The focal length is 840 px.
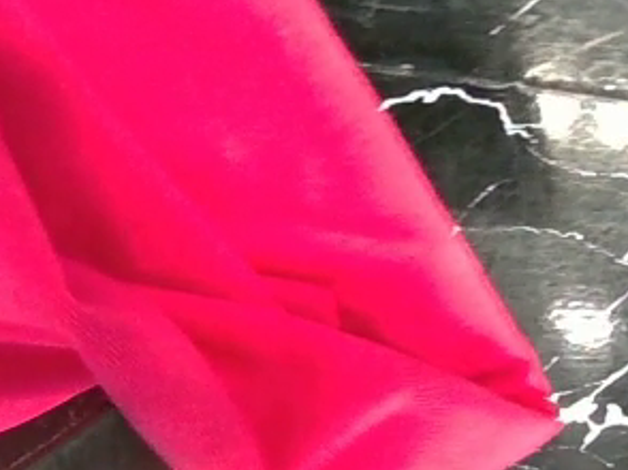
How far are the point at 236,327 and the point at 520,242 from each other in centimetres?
6.8

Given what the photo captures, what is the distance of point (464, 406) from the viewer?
15.4 centimetres

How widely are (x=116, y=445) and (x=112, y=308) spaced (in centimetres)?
2.0

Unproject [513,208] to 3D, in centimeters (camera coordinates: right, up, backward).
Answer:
(4.2, 0.6, -17.1)

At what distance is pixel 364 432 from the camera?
14.6 cm

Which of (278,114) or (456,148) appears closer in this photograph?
(278,114)

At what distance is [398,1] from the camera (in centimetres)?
14.9

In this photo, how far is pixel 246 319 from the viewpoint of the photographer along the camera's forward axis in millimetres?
142

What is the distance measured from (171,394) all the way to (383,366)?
39 millimetres

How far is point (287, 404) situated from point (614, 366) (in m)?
0.09

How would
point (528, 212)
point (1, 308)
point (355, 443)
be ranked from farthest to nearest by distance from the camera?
point (528, 212) > point (355, 443) > point (1, 308)

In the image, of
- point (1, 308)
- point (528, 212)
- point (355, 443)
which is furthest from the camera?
point (528, 212)

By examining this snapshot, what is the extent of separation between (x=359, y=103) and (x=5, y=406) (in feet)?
0.24

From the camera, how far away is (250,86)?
134 mm

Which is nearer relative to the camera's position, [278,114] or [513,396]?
[278,114]

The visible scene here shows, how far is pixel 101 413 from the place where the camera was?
120 millimetres

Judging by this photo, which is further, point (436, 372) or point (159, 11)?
point (436, 372)

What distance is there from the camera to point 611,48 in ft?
0.51

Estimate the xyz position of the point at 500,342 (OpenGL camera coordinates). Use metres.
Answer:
(0.037, -0.021, -0.160)

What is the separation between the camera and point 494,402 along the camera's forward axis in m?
0.16

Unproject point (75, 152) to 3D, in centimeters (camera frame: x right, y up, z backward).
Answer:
(-3.4, 1.2, -12.8)

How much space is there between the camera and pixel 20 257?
12.3 cm
